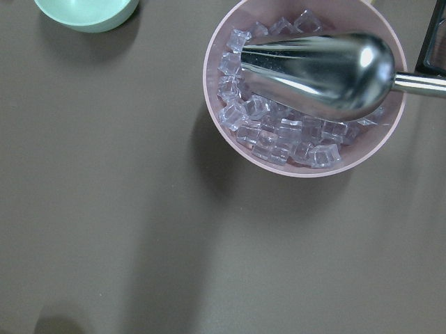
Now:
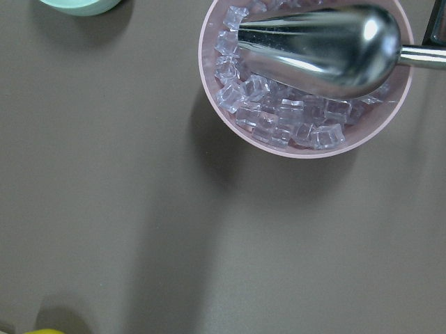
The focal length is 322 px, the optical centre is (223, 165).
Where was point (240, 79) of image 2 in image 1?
[241, 98]
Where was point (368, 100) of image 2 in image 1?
[364, 122]
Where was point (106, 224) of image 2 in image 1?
[106, 235]
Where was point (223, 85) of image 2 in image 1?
[225, 104]
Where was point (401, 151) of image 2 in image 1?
[394, 170]
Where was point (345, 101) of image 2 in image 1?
[341, 123]
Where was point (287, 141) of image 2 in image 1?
[286, 159]
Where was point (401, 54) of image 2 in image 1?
[395, 81]
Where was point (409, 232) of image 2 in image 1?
[401, 249]
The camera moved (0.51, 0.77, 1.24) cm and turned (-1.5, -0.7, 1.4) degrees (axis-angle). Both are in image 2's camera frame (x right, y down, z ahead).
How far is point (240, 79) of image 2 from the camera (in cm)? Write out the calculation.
Match in image 1: (241, 98)
Lens distortion: small
With the camera's turn undone = (241, 98) rotated by (1.5, 0.7, -1.4) degrees = (243, 89)
Shift in y = 89 - 79 = 10 px
Pixels from centre = 89 - 165 = -76 px
Depth = (focal length * move down - pixels from centre * move ahead) / shift = (322 * 0.77 - (-76) * 1.24) / 10 = (247.94 - (-94.24)) / 10 = 342.18 / 10 = 34.2 cm
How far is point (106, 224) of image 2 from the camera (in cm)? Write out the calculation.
Match in image 1: (106, 235)
Lens distortion: small
With the camera's turn undone = (106, 235) rotated by (1.5, 0.7, -1.4) degrees = (113, 229)
Shift in x = 113 - 106 = 7 px, too small to triangulate
Estimated depth ~ 39.8 cm
